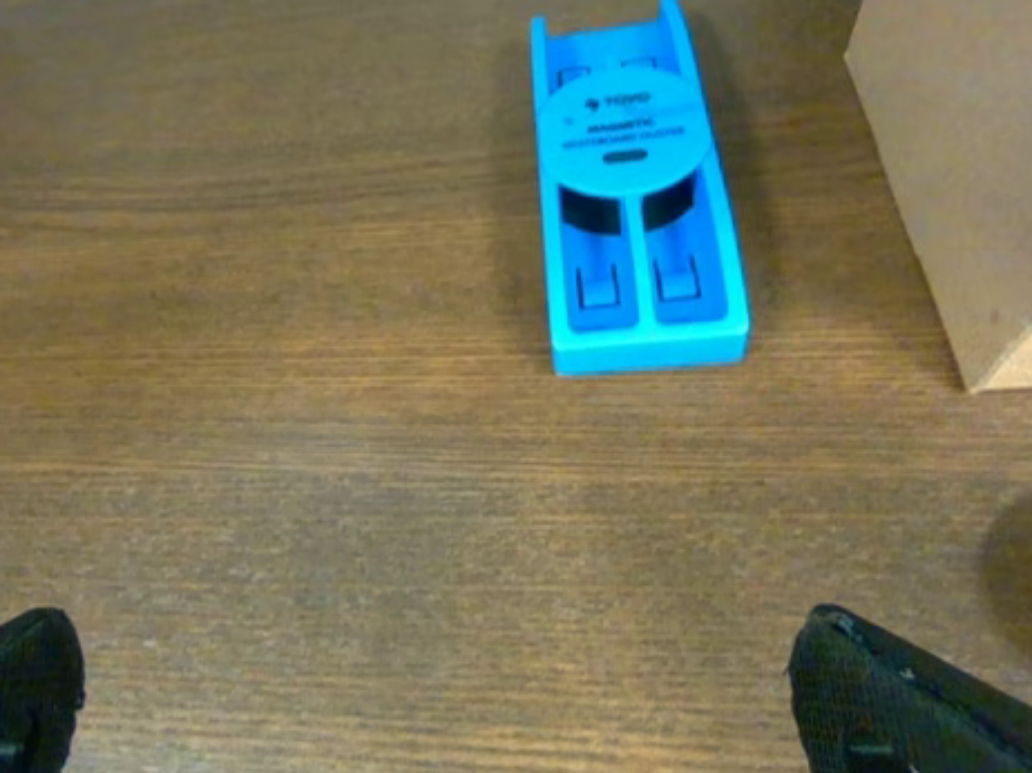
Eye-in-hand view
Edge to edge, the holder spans 5.2 cm.
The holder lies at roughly 20.8 cm from the camera.
